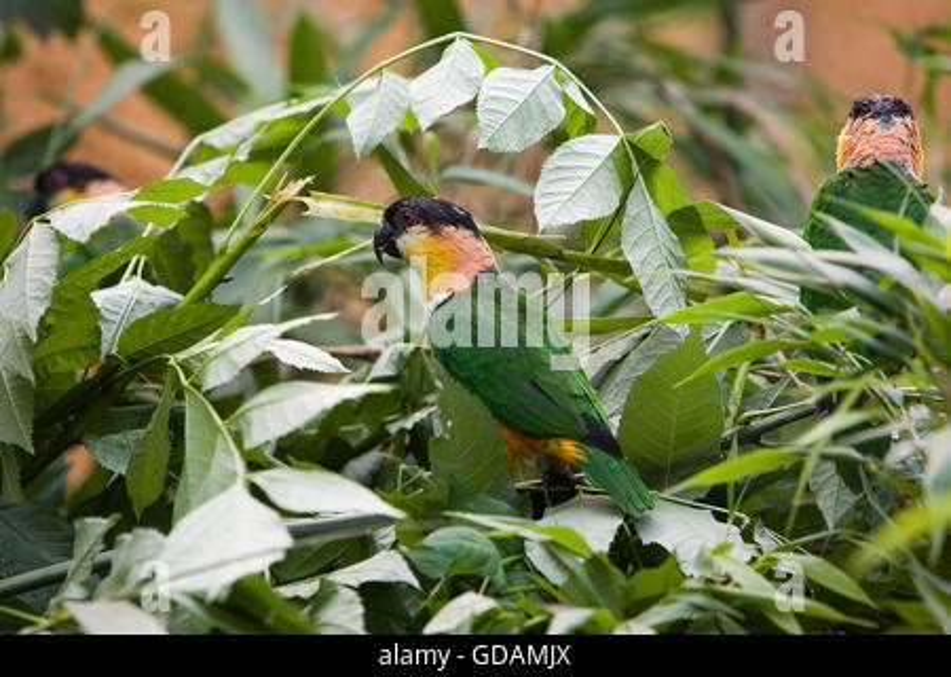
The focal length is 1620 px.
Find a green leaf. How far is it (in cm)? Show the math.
Location: (292, 407)
Opposite edges: (229, 422), (387, 386)
Apparent span = √((387 − 229)² + (422 − 386)²) = 162 px
True span ≈ 8.5 cm
Distance from the camera = focal length × true span / apparent span = 1620 × 8.5 / 162 = 85.0 cm
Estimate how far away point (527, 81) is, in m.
0.971
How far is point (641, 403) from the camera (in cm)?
94.8
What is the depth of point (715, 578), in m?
0.822
